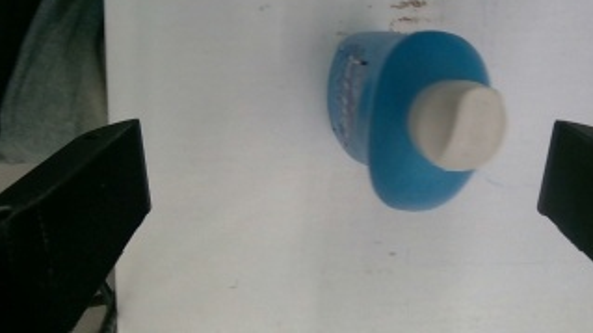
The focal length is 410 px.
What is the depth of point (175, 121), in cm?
32.5
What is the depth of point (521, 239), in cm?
35.6
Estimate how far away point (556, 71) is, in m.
0.336
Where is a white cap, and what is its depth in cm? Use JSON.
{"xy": [456, 112], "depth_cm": 13.4}
